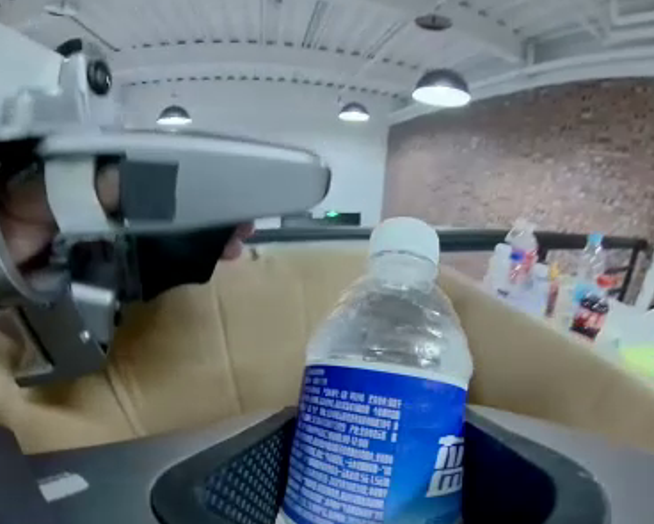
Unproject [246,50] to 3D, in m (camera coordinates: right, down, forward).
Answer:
(-1.216, -2.929, 3.223)

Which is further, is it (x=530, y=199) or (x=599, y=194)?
(x=530, y=199)

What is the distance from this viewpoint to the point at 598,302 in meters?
0.330

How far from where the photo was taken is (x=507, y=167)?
2698 mm

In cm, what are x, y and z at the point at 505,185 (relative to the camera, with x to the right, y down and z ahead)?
(212.9, -96.8, 274.5)

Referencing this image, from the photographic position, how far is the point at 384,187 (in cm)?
615.9

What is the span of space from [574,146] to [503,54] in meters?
1.292

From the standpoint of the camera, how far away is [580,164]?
1.776 metres

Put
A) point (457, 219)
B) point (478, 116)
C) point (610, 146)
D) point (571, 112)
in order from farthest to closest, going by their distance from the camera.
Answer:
1. point (457, 219)
2. point (478, 116)
3. point (571, 112)
4. point (610, 146)

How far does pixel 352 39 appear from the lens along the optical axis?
3036 mm

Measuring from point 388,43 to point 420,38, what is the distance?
0.484 meters

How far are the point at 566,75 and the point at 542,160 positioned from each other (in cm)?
94.4

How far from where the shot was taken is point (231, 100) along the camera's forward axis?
4.850 m

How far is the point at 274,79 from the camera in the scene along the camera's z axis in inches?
188.57

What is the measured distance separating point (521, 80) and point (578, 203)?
1632mm

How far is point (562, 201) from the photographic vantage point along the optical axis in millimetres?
2014

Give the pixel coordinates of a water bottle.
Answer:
(382, 361)
